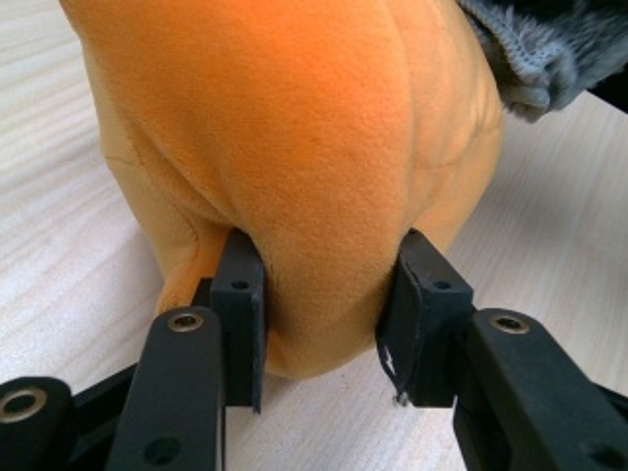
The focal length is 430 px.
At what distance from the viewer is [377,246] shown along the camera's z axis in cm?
8.4

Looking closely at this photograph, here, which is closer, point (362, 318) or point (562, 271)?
point (362, 318)

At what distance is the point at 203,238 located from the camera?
99 mm

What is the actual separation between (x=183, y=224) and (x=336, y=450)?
86mm

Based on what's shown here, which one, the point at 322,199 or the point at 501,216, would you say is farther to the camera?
the point at 501,216

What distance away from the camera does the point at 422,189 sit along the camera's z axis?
0.095m

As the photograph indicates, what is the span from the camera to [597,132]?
0.324 metres

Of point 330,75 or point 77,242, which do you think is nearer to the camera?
point 330,75

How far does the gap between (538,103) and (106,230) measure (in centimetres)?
15.8

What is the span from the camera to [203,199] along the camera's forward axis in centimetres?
9.1

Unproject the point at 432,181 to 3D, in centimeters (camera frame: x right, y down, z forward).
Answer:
(2.6, -1.2, 9.7)

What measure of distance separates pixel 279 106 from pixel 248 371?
0.048 metres

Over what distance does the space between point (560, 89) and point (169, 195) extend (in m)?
0.134

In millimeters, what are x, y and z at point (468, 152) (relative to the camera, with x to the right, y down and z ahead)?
(36, -20, 103)

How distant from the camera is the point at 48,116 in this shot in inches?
6.97

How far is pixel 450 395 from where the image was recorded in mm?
81

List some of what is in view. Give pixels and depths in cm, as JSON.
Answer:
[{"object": "soft orange plush toy", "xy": [301, 148], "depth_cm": 7.4}]

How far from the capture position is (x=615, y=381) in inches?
7.28
